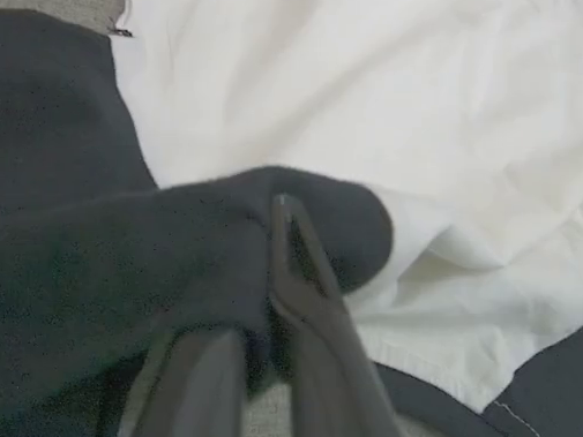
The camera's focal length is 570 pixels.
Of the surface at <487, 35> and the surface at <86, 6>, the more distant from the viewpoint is the surface at <487, 35>.
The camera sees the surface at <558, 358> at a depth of 244 millimeters.
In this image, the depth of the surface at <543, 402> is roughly 231 millimeters.
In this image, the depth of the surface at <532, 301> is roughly 229 millimeters.
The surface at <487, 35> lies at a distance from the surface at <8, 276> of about 306 millimeters.
